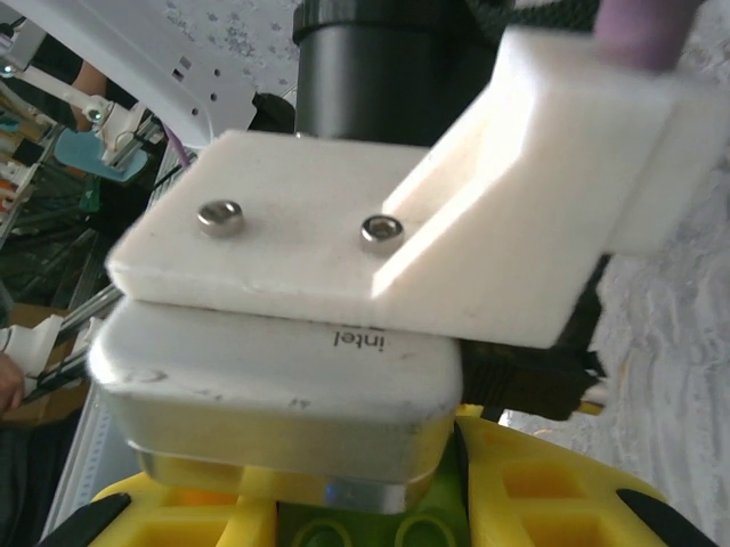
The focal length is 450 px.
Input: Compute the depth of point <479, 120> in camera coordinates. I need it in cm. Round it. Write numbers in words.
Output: five centimetres
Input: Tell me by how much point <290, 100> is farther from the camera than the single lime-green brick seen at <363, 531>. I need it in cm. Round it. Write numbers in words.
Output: sixty-one centimetres
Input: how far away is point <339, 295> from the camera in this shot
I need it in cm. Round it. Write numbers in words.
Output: five centimetres
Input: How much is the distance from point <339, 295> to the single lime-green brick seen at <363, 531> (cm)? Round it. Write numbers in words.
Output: four centimetres
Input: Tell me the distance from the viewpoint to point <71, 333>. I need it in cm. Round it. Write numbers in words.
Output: ninety centimetres
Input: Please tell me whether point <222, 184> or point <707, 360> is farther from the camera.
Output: point <707, 360>
